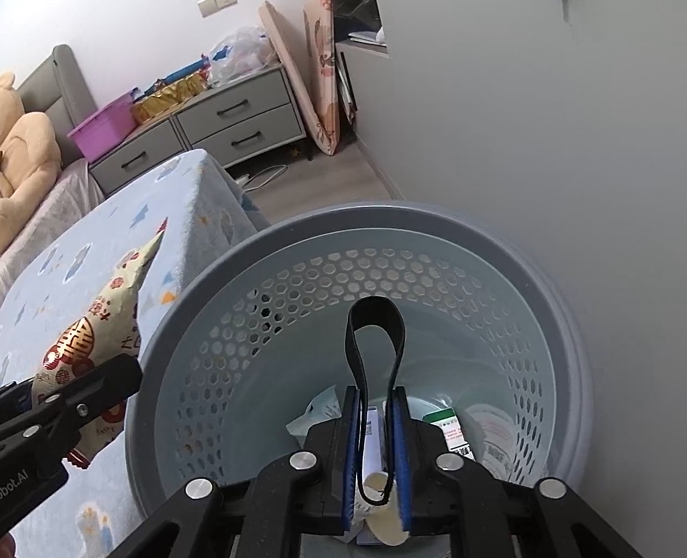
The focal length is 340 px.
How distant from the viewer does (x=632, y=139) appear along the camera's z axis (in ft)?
0.508

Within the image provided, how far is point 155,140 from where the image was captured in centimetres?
114.2

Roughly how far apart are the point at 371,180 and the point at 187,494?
3.937ft

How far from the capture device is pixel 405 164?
0.792 metres

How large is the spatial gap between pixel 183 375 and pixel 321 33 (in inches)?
51.84

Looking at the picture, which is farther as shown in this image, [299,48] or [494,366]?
[299,48]

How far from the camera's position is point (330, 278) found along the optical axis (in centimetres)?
27.9

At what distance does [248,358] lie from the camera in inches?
10.79

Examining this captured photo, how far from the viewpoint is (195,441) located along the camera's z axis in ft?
0.670

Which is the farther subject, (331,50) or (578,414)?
(331,50)

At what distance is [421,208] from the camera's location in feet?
0.710

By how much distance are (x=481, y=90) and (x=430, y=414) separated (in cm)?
38.5

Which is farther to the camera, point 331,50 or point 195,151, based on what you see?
point 331,50

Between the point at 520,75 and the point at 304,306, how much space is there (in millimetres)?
305

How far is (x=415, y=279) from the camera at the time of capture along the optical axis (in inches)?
10.14

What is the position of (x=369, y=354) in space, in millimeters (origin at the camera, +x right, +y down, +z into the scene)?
(26, 75, 330)

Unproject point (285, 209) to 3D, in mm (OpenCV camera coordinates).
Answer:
(-212, -253, 1201)

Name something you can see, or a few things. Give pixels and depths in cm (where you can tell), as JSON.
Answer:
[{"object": "wrapper", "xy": [100, 318], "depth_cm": 11.4}, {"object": "teddy bear", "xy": [2, 165]}]
